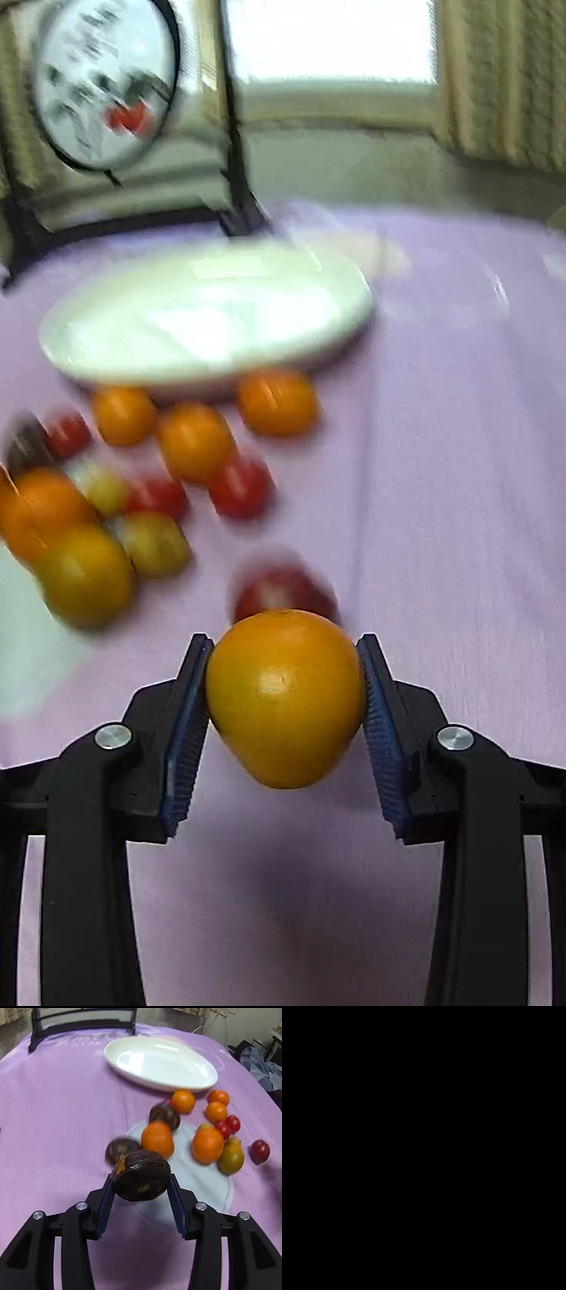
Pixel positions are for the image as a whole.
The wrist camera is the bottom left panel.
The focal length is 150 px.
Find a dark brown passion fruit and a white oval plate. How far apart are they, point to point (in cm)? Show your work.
Dark brown passion fruit: pixel (142, 1176), depth ≈ 9.6 cm
White oval plate: pixel (160, 1063), depth ≈ 31.3 cm
Difference across the image ≈ 20.7 cm
Depth difference = 31.3 - 9.6 = 21.7 cm
Distance = √(difference across the image² + depth difference²) = √(20.7² + 21.7²) = 30.0 cm
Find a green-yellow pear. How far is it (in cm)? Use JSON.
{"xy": [232, 1157], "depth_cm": 16.3}
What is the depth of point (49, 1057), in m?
0.284
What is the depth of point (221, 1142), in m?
0.167
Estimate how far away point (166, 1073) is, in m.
0.292
